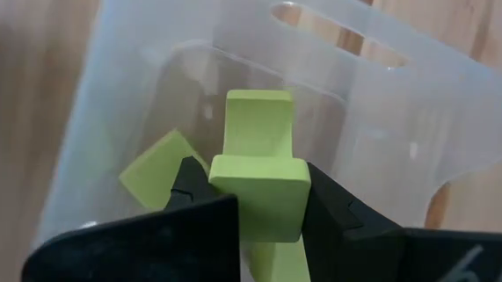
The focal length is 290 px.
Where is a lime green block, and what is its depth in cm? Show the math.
Location: (148, 177)
Edge pixels: (134, 196), (193, 148)
Apparent size = sqrt((193 - 134)^2 + (196 - 148)^2) = 76 px
True size ≈ 3.0 cm
Depth = focal length * true size / apparent size = 290 * 3.0 / 76 = 11.4 cm
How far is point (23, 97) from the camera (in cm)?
12.7
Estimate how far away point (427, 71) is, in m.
0.193
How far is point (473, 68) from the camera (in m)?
0.205
